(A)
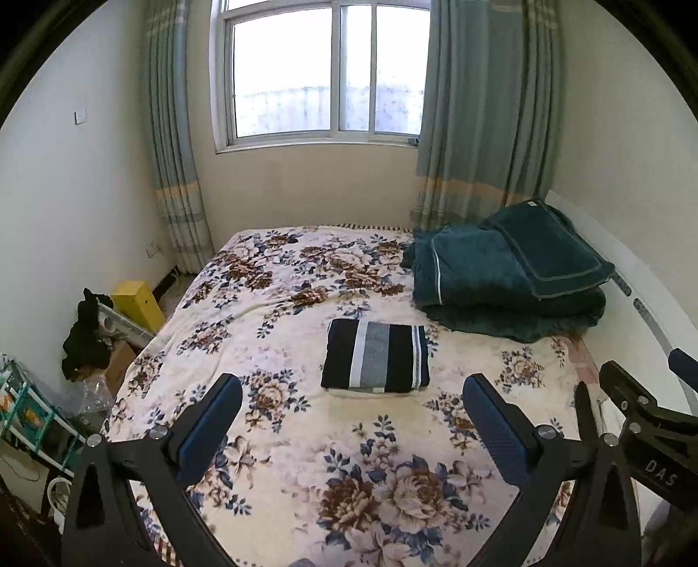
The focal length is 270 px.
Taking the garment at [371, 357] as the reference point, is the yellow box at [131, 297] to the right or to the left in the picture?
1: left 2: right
1
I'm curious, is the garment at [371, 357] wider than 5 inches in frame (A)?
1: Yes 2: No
1
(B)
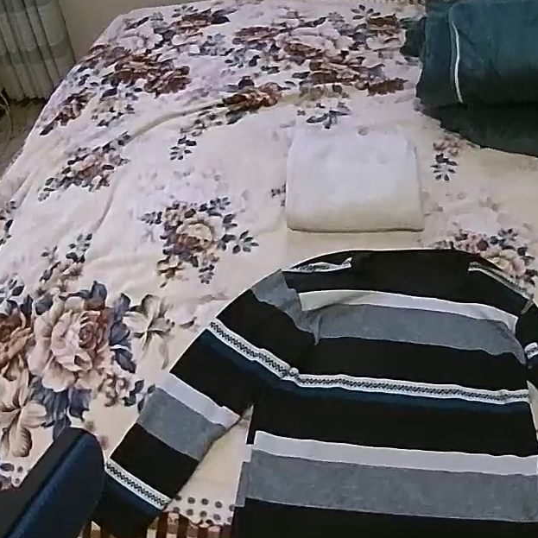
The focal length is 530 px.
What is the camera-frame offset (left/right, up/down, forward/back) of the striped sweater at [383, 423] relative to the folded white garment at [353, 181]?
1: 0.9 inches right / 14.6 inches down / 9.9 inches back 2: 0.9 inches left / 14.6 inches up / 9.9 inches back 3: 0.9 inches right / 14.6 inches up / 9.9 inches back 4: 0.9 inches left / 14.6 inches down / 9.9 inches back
1
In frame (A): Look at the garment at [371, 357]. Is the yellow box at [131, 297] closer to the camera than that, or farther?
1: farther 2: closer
1
